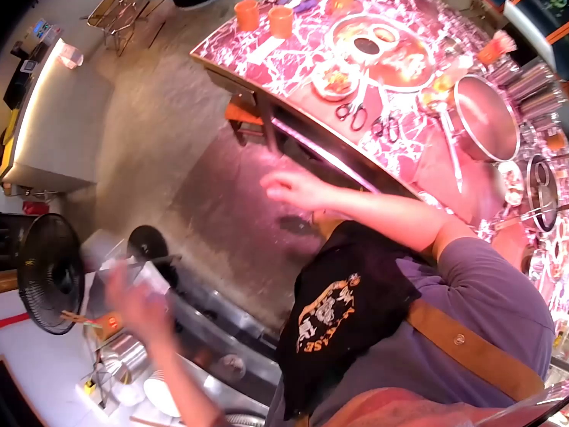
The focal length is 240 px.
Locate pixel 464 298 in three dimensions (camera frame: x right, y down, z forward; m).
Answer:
(0.170, 0.081, 0.164)

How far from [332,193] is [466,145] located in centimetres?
59.0

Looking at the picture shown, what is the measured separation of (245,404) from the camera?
2.147ft

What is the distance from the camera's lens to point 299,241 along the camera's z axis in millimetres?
1434

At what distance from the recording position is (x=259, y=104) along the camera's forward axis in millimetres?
833

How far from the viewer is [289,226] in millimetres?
1444

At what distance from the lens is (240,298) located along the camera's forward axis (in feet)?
4.676

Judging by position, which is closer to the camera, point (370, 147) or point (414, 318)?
point (414, 318)

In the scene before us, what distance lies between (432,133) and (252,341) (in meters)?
1.441

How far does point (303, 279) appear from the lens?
0.553m

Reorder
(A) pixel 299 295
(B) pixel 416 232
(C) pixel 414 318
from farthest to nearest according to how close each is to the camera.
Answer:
(A) pixel 299 295
(B) pixel 416 232
(C) pixel 414 318

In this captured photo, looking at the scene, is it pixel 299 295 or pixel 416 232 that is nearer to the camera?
pixel 416 232

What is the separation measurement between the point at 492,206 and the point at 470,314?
77.9 cm

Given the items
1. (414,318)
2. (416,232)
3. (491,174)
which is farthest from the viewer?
(491,174)

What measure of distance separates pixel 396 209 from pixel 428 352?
0.279m

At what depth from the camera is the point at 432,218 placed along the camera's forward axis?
1.163 ft

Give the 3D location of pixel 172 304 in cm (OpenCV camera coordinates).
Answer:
(-56.5, 43.3, 100.1)

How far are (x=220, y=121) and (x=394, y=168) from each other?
1265 millimetres

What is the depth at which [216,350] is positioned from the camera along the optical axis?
95.0 centimetres

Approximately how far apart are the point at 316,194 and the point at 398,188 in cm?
60.5

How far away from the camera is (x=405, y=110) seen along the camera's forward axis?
65.9 centimetres

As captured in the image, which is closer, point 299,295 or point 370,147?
point 299,295

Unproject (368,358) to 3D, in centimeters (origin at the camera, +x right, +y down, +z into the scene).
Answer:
(8.2, 14.9, 19.6)
